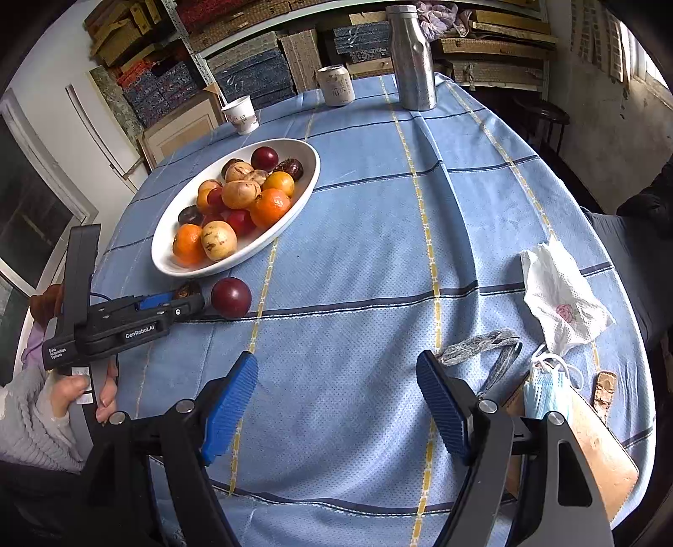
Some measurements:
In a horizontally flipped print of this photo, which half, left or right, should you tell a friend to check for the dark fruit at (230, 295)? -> right
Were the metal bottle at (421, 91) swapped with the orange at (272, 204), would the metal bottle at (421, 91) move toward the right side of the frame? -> no
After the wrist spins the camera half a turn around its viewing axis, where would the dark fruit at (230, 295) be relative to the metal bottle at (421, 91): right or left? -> right
